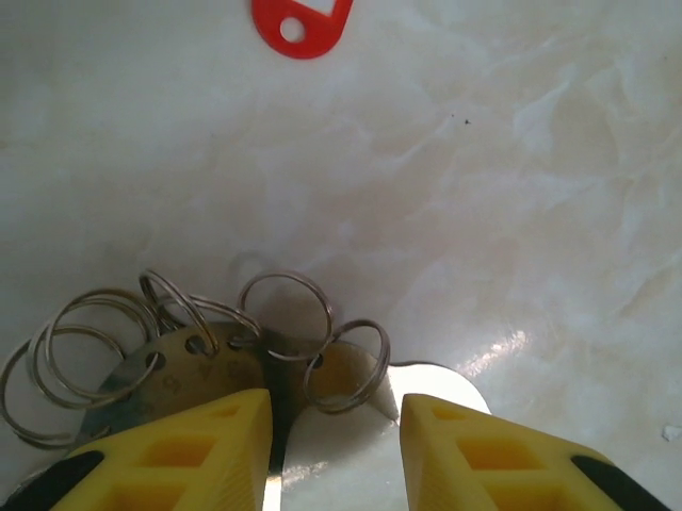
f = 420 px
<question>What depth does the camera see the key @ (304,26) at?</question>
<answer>around 9.8 cm</answer>
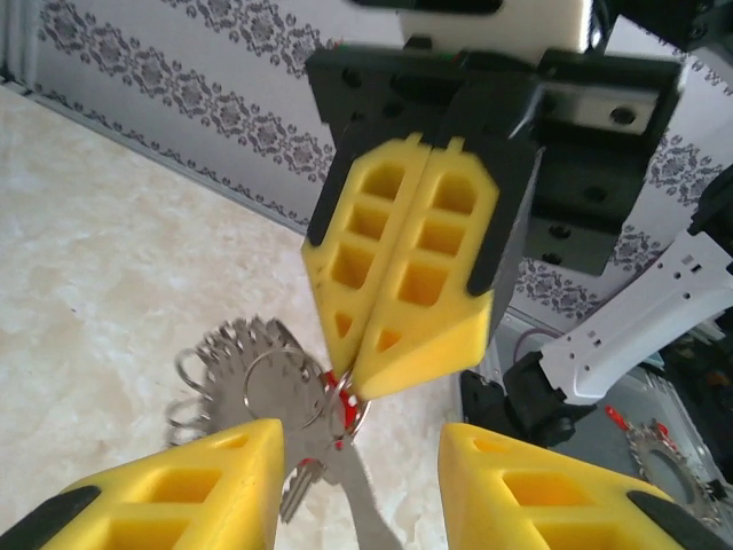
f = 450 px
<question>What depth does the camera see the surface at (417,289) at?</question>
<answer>around 11.4 cm</answer>
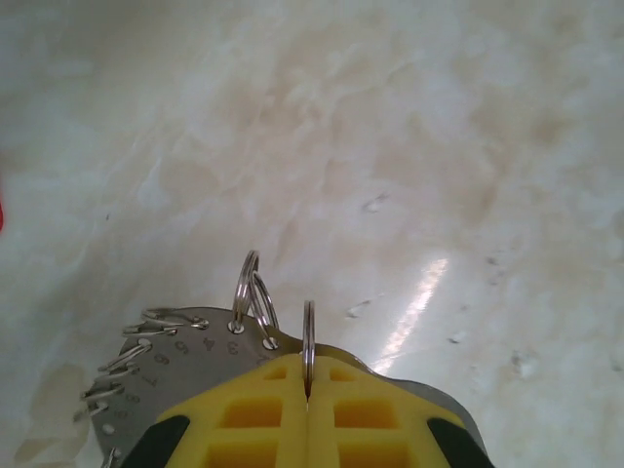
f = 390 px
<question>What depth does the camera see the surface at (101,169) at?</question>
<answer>around 16.3 cm</answer>
